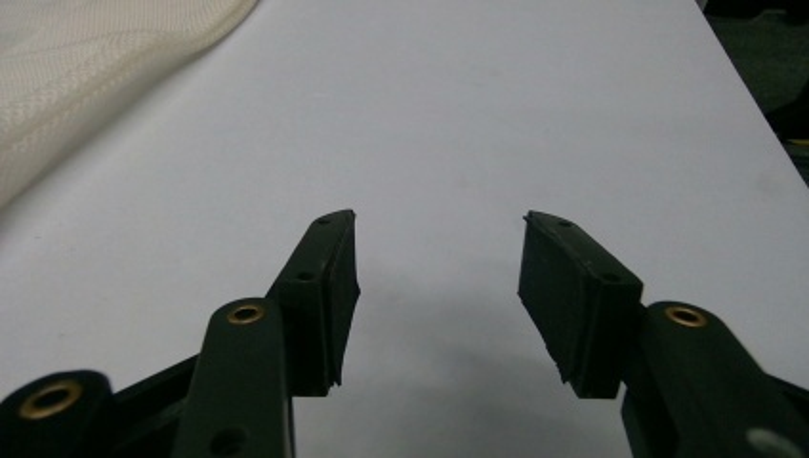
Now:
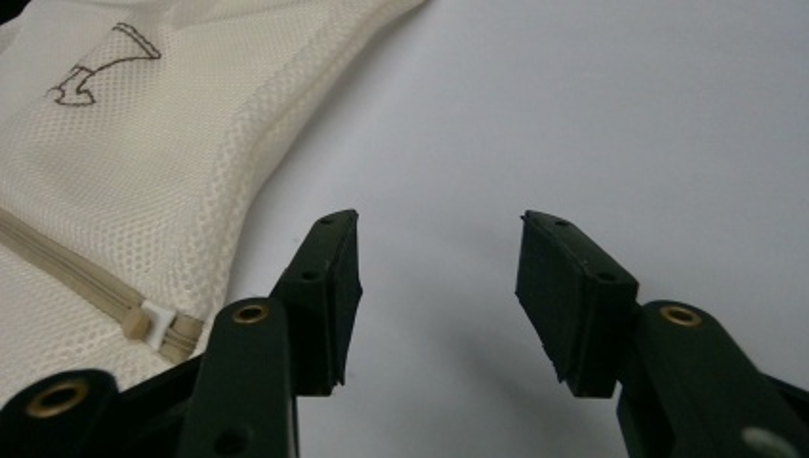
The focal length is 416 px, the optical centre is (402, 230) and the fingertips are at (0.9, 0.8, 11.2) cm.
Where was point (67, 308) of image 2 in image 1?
out of view
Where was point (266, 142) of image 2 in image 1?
[10, 151]
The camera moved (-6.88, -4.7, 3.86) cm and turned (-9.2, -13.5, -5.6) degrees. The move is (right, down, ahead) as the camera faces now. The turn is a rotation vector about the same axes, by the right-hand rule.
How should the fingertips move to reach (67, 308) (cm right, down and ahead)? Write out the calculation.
Same point in image 1: out of view, so can't triangulate
Estimated depth ≈ 18.3 cm
Right of the camera ≈ -14.9 cm
Down from the camera ≈ 3.5 cm
Offset = (right, down, depth) − fingertips = (-14.9, 3.5, 18.3) − (0.9, 0.8, 11.2) = (-15.8, 2.7, 7.1) cm
Between the fingers? no
